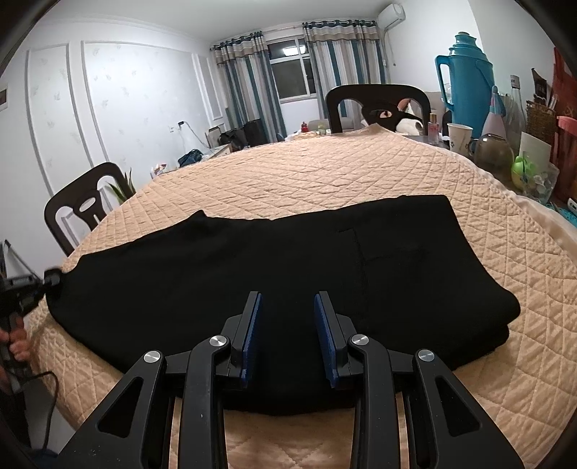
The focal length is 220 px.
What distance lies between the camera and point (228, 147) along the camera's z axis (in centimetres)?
305.0

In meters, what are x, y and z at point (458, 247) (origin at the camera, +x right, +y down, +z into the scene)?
(0.143, 0.004, 0.144)

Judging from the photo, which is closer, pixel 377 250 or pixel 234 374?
pixel 234 374

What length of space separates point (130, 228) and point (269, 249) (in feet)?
1.194

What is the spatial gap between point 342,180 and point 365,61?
4.540 metres

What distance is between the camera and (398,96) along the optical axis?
0.583 metres

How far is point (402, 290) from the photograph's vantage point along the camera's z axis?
0.128m

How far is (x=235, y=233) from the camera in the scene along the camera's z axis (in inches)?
9.48

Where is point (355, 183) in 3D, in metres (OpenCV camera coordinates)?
(0.104, -0.090, 0.320)

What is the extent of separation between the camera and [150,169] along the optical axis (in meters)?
1.874

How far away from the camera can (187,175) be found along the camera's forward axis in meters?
0.609

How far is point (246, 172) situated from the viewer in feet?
1.571

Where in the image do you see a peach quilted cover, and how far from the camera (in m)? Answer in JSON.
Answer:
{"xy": [324, 173], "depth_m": 0.379}

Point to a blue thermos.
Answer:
(465, 83)

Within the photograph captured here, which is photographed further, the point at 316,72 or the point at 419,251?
the point at 316,72

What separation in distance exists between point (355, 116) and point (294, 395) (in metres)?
4.414

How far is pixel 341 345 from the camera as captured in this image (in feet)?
0.252

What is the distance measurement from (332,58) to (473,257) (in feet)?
15.213

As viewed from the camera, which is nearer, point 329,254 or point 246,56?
point 329,254
